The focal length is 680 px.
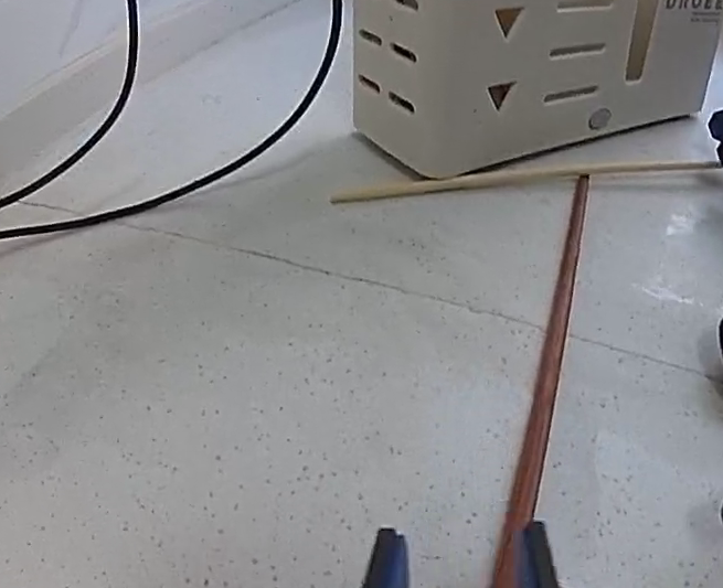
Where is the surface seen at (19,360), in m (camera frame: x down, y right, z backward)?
(0.021, -0.133, -0.237)

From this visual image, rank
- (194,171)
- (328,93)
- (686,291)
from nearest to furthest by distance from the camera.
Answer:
1. (686,291)
2. (194,171)
3. (328,93)

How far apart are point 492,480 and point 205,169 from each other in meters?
0.221

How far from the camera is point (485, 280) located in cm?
25.8

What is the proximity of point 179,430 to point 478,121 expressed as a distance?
0.598 ft

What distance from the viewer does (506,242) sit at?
277mm

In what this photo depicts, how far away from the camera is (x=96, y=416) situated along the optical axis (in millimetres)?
214

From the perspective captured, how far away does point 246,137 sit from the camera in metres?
0.359

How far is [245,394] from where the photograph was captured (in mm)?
218

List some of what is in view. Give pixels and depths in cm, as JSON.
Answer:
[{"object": "speckled counter", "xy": [38, 421], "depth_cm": 21.4}, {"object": "brown chopstick", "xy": [534, 421], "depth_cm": 20.3}]

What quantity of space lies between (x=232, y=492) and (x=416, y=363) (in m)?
0.075

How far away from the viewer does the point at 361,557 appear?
0.562 feet

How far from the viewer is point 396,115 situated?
1.010ft

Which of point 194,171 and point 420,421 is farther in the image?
point 194,171

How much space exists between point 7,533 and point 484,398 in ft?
0.520

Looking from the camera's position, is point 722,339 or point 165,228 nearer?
point 722,339

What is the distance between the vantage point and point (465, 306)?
0.247 m

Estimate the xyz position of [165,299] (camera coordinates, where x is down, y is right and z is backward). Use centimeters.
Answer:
(0.1, -7.7, -25.8)
